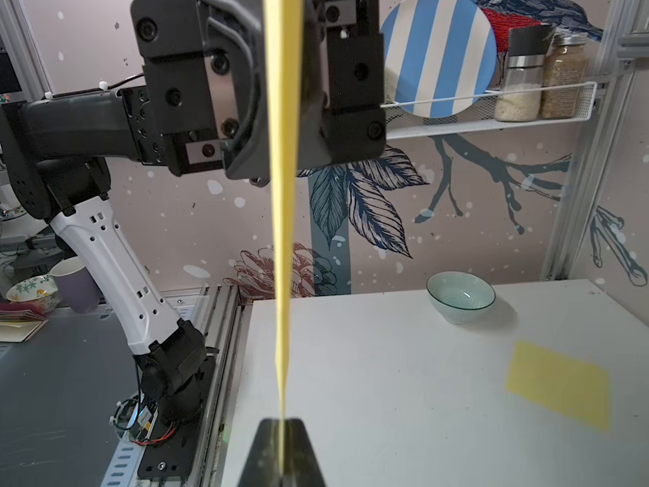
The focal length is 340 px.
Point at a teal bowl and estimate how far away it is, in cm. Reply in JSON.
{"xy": [459, 295], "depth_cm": 66.5}
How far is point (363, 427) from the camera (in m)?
0.49
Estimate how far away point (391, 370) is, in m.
0.56
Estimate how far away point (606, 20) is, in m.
0.58
